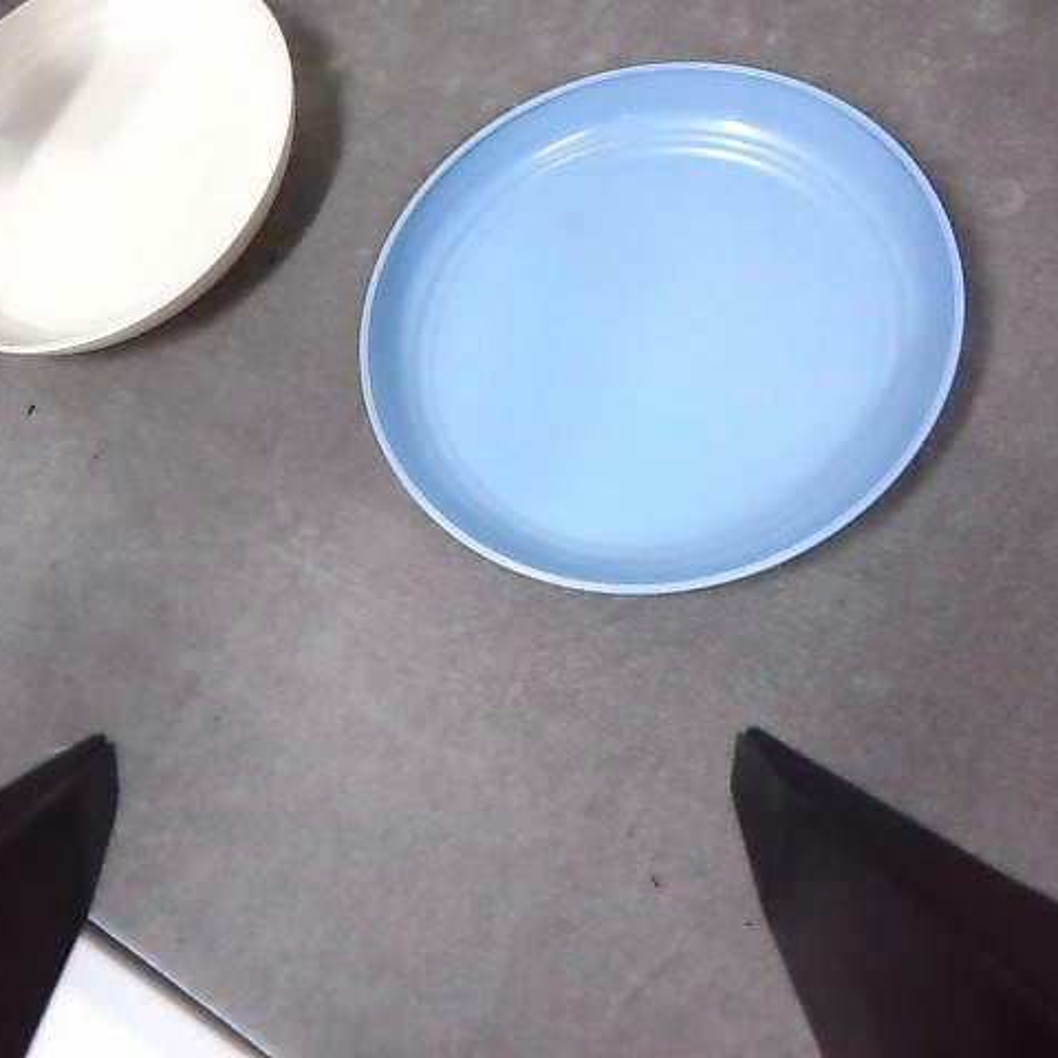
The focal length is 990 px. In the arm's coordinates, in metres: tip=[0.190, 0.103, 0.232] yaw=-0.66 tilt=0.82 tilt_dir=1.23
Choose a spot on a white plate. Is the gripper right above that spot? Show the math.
White plate: pixel (100, 177)
Where the gripper would land: (637, 872)
Error right in the image ≈ -0.214 m
Error up in the image ≈ 0.296 m
Image right, in the arm's axes = (cos(yaw), sin(yaw)) = (cos(-0.66), sin(-0.66)) = (0.790, -0.613)
Image up, in the arm's axes = (-sin(yaw), cos(yaw)) = (0.613, 0.790)
Move = error right * image right + error up * image up = -0.214 * (0.790, -0.613) + 0.296 * (0.613, 0.790) = (0.012, 0.365) m
Goal = tip + move = (0.190, 0.103) + (0.012, 0.365) = (0.202, 0.468) m
Length of the move = sqrt(0.012^2 + 0.365^2) = 0.365 m
Lined up (within 0.02 m)? 0.365 >= 0.02, so no
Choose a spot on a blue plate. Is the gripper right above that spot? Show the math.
Blue plate: pixel (662, 320)
Where the gripper would land: (637, 872)
Error right in the image ≈ 0.024 m
Error up in the image ≈ 0.187 m
Image right, in the arm's axes = (cos(yaw), sin(yaw)) = (cos(-0.66), sin(-0.66)) = (0.790, -0.613)
Image up, in the arm's axes = (-sin(yaw), cos(yaw)) = (0.613, 0.790)
Move = error right * image right + error up * image up = 0.024 * (0.790, -0.613) + 0.187 * (0.613, 0.790) = (0.134, 0.133) m
Goal = tip + move = (0.190, 0.103) + (0.134, 0.133) = (0.324, 0.236) m
Length of the move = sqrt(0.134^2 + 0.133^2) = 0.189 m
Lined up (within 0.02 m)? 0.189 >= 0.02, so no
